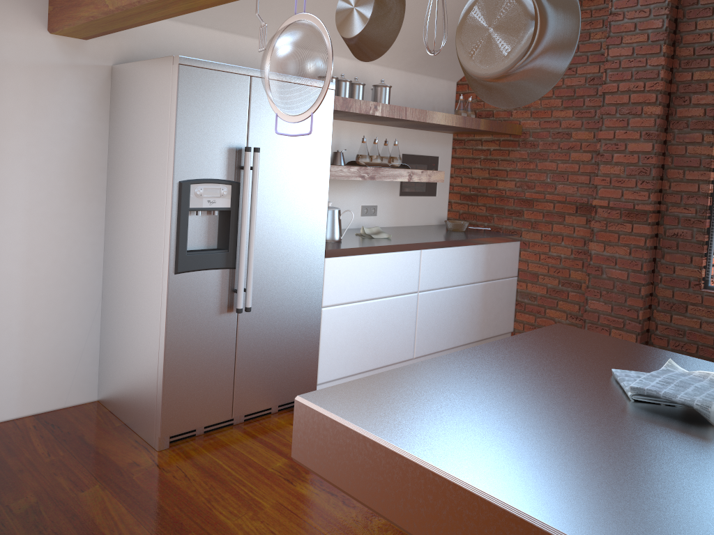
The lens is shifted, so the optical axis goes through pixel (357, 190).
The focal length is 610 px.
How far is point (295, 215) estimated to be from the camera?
3169 mm

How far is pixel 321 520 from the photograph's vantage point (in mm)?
2319

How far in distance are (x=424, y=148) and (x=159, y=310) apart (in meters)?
2.76

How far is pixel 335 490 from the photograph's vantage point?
8.30 ft

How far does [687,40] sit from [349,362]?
2.90 meters

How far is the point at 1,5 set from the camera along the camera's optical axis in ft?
9.22

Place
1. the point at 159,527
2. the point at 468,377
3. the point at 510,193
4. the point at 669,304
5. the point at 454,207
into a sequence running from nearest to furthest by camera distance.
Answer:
1. the point at 468,377
2. the point at 159,527
3. the point at 669,304
4. the point at 510,193
5. the point at 454,207

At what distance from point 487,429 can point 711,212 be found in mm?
3396

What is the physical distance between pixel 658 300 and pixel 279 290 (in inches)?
99.0

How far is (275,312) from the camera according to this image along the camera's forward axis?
3131mm

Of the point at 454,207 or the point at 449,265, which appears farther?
the point at 454,207

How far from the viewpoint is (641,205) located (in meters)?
3.93

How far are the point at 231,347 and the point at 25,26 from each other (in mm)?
1807

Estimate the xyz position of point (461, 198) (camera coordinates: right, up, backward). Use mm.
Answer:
(876, -71, -5120)

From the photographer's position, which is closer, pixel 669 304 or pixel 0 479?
pixel 0 479

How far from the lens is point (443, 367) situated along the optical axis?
4.63 ft

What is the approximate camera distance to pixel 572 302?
4419 millimetres

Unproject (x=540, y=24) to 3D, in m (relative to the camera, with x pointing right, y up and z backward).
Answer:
(0.30, 0.27, -1.01)

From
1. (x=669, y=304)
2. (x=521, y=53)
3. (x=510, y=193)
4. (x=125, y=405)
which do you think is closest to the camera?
(x=521, y=53)

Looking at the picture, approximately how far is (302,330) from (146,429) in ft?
2.90

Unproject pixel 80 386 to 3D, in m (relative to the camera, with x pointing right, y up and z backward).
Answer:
(-1.44, -1.03, -3.20)

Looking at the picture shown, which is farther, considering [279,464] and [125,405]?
[125,405]

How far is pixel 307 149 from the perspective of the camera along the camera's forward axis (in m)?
3.19
